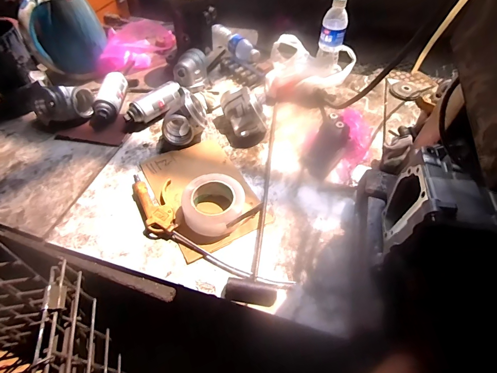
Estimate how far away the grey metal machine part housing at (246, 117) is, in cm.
75.5
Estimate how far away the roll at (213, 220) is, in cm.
59.6
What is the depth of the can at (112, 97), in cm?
80.1
